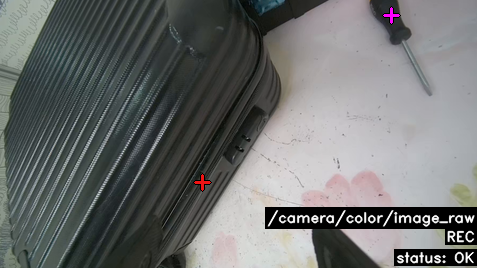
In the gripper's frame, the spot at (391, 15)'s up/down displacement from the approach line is 10.0 cm up.
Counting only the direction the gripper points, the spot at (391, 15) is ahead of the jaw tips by 20.8 cm.
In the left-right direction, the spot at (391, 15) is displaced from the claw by 20.4 cm to the right.
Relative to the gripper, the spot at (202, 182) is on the left.
